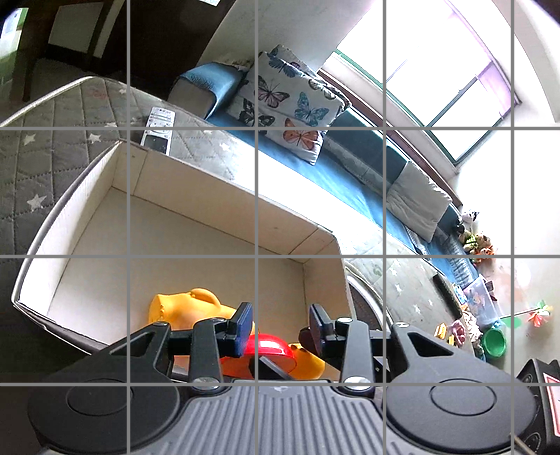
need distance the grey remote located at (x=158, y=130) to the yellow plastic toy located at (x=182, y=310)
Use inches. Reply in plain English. In the real scene, the grey remote located at (x=158, y=130) and the yellow plastic toy located at (x=182, y=310) are separated by 11.6 in, point to point.
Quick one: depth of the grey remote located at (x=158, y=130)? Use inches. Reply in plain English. The range from the camera to the grey remote located at (x=158, y=130) is 13.1 in.
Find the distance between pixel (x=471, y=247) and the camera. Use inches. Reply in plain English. The depth of pixel (x=471, y=247) is 76.2 in.
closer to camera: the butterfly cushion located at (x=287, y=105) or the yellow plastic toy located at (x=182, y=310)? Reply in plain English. Of the yellow plastic toy located at (x=182, y=310) and the butterfly cushion located at (x=287, y=105), the one nearer the lens is the yellow plastic toy.
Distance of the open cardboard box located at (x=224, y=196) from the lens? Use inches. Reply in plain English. Measured from the camera, the open cardboard box located at (x=224, y=196) is 10.5 in away.
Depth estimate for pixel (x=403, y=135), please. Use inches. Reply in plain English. The camera depth at pixel (x=403, y=135) is 79.7 in.
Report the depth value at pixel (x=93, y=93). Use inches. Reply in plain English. Pixel (x=93, y=93) has a depth from the camera of 12.3 in.
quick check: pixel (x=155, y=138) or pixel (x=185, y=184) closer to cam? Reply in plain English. Out of pixel (x=155, y=138) and pixel (x=185, y=184), closest to the camera is pixel (x=185, y=184).
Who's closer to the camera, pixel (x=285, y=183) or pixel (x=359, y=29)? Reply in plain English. In this photo, of pixel (x=285, y=183) and pixel (x=359, y=29), the one closer to the camera is pixel (x=285, y=183).
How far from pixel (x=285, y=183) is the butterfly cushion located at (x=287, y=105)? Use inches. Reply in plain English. In the real scene, the butterfly cushion located at (x=287, y=105) and pixel (x=285, y=183) are separated by 42.4 in, point to point.
